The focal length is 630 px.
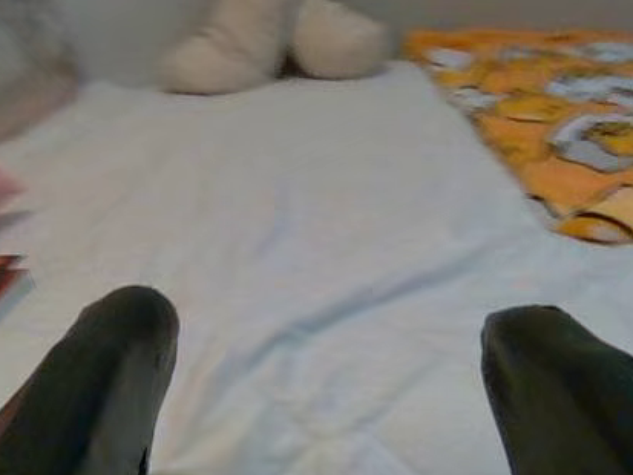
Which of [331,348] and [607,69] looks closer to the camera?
[331,348]

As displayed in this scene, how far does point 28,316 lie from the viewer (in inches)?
19.76

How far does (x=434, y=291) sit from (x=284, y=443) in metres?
0.191

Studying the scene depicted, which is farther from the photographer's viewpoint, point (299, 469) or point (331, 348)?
point (331, 348)

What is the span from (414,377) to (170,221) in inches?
14.00

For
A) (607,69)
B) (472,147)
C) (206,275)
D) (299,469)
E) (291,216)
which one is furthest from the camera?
(607,69)

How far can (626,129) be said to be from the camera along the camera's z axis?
30.82 inches

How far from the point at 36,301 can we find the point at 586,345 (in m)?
0.525

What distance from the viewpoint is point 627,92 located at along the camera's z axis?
935 mm

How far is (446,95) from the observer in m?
1.040

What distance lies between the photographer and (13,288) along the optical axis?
53.3cm

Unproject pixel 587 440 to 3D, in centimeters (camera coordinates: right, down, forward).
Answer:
(3.0, 2.3, 7.0)

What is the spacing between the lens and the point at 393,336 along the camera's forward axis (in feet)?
1.493

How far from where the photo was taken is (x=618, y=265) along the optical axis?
0.515 meters

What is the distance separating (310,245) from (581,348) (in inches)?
20.28

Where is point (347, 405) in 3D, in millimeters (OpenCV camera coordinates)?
(19, 108, 397)

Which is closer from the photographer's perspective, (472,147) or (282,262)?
(282,262)

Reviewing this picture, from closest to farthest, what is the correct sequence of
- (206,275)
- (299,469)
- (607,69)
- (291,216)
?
(299,469), (206,275), (291,216), (607,69)

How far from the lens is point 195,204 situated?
708mm

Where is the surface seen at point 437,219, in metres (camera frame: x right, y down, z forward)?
(0.119, -0.016, 0.625)

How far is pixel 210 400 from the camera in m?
0.402

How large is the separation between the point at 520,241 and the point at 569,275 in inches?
2.65

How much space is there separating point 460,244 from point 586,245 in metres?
0.104
